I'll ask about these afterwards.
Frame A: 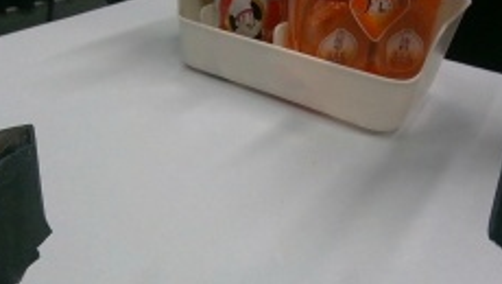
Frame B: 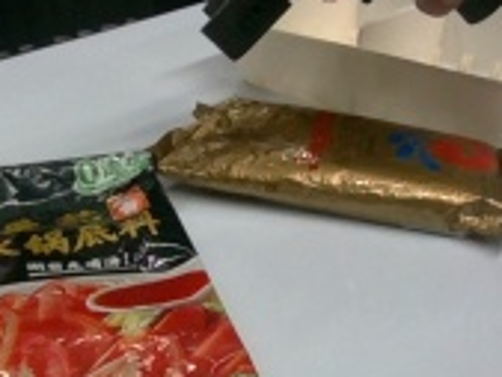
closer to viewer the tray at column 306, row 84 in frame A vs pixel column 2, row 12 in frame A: the tray at column 306, row 84 in frame A
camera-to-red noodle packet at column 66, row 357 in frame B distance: 195 mm
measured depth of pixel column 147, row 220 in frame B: 280 mm
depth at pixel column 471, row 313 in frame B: 279 mm
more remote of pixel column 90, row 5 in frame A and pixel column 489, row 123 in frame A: pixel column 90, row 5 in frame A
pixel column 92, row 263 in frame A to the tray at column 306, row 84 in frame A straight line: 224 mm
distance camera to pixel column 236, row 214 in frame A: 288 mm
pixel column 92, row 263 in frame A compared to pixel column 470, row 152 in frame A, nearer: pixel column 92, row 263 in frame A
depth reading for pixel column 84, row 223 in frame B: 280 mm
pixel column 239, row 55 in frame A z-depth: 410 mm
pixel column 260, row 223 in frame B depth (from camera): 332 mm
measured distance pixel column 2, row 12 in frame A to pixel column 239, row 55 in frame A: 2275 mm
